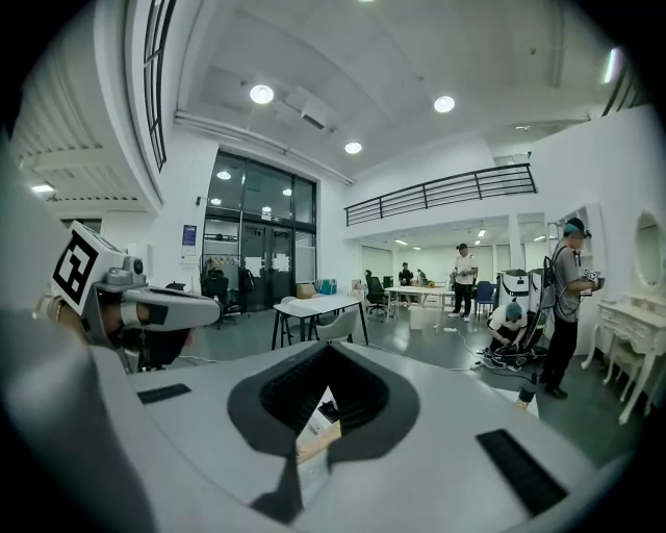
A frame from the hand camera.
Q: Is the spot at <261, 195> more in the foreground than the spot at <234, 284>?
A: no
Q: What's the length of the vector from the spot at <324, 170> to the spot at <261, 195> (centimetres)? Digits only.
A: 251
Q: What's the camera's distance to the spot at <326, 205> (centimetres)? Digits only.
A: 567
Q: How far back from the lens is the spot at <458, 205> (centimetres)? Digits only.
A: 327
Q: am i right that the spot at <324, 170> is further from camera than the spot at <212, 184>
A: yes
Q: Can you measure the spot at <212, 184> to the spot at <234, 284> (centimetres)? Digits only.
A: 282
